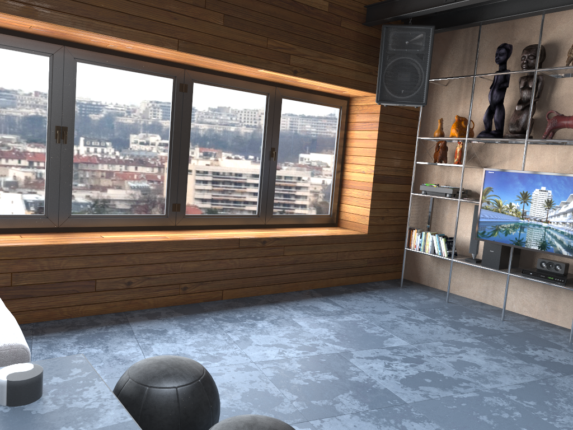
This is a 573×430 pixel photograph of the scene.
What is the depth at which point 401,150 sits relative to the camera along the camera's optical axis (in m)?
5.34

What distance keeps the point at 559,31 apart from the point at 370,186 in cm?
215

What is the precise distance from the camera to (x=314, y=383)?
278 centimetres

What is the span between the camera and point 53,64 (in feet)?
11.8

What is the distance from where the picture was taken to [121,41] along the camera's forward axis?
350 centimetres

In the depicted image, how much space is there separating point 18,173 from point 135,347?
5.21 ft

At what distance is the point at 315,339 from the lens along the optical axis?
3465mm

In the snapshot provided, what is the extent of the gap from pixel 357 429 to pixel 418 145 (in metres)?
3.78

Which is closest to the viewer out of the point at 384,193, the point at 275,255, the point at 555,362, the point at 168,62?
the point at 555,362

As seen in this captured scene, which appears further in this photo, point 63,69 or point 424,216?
point 424,216

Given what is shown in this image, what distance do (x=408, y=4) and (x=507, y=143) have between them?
158 centimetres

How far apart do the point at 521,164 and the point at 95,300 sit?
3.82m

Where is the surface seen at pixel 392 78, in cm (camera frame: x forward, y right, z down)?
(487, 104, -133)

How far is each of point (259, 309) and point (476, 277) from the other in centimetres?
229

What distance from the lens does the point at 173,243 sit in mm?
3873

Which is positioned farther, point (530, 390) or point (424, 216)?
point (424, 216)

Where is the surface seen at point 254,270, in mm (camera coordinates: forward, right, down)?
(4377, -284, 495)

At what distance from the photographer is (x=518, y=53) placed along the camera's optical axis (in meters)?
4.58

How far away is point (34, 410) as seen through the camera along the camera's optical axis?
147cm

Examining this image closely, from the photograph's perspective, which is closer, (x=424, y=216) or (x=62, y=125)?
(x=62, y=125)

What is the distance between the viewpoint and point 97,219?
12.9 ft

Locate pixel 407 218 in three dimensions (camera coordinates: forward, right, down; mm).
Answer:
(5552, 1355, 46)

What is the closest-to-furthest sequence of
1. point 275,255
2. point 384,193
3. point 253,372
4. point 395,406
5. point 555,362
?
point 395,406, point 253,372, point 555,362, point 275,255, point 384,193
